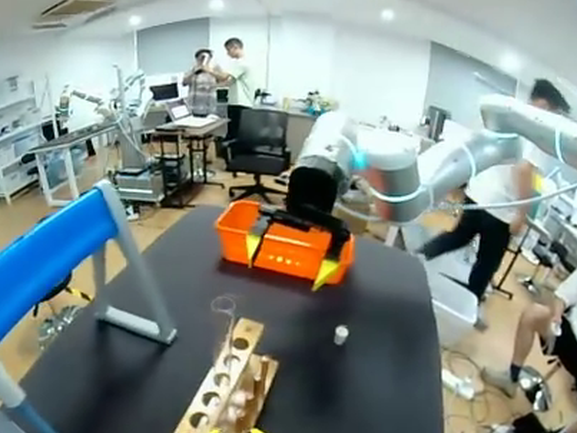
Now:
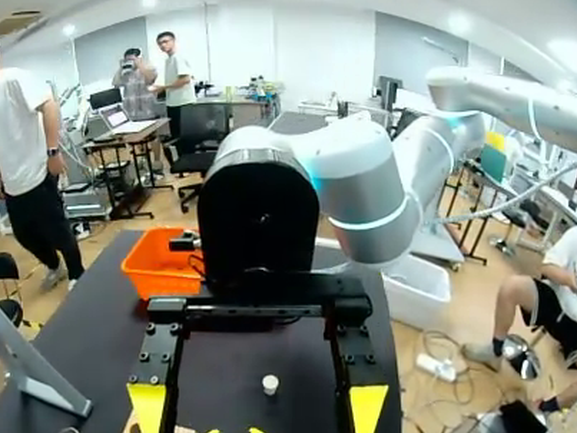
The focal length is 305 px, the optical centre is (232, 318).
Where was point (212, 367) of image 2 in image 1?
[289, 318]
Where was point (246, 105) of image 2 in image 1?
[301, 118]
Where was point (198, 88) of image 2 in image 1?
[256, 94]
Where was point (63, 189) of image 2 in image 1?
[117, 171]
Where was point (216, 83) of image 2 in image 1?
[273, 93]
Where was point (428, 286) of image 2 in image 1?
[457, 306]
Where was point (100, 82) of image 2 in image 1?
[160, 76]
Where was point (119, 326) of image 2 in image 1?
[201, 279]
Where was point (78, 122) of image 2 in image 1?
[139, 109]
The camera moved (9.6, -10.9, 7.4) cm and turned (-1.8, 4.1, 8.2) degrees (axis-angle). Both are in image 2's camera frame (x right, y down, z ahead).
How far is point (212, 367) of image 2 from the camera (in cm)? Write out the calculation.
Match in image 1: (289, 318)
Lens distortion: small
Corrected for the turn = (289, 318) rotated by (1.8, -4.1, -8.2) degrees = (266, 302)
Parallax in y = 302 − 367 = -65 px
Pixels from centre = 302 − 318 = -16 px
Depth = (focal length × move down − pixels from centre × move ahead) ÷ parallax = (305 × (-10.9) − (-16) × 7.4) ÷ (-65) = (-3324.5 − (-118.4)) ÷ (-65) = -3206.1 ÷ (-65) = 49.3 cm
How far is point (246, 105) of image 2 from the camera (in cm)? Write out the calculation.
Match in image 1: (301, 118)
Lens distortion: too large to triangulate
Depth by eye ≈ 292.8 cm
